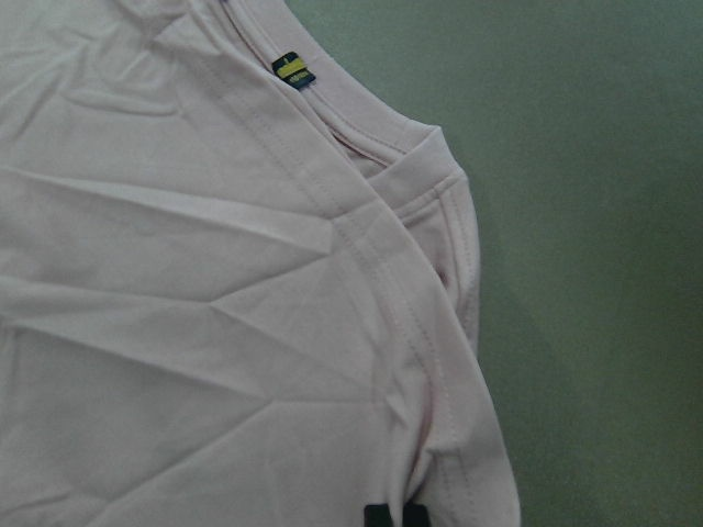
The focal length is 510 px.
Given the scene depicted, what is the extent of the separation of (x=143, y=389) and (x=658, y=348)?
0.583 ft

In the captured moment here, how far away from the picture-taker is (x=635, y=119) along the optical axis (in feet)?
0.674

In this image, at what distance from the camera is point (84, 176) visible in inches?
7.67

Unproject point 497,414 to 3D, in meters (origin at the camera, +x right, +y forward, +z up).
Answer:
(0.048, 0.169, -0.051)

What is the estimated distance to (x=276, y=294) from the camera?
0.181m

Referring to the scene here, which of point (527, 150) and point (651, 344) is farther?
point (527, 150)

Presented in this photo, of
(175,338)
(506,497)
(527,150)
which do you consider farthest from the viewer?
(527,150)

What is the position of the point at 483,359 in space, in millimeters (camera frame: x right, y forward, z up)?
(45, 175, -34)

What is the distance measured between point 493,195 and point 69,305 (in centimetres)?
16.0

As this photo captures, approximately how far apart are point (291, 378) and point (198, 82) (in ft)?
0.408

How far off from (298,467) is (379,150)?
0.119 meters

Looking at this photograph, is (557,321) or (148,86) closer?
(557,321)

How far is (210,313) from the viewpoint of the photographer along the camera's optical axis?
0.588 ft

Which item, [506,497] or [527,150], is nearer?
[506,497]

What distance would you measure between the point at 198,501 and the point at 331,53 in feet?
0.581

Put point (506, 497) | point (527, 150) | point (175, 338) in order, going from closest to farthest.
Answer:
point (506, 497) < point (175, 338) < point (527, 150)

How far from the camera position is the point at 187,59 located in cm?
20.9

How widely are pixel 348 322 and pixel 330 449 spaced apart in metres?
0.042

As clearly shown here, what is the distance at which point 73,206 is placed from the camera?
0.627 ft

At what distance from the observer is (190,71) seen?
20.7cm

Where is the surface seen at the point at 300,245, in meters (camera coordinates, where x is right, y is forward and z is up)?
(-0.019, 0.186, 0.006)

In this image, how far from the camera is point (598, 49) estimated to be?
216mm

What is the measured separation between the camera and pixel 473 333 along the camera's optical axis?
176 millimetres
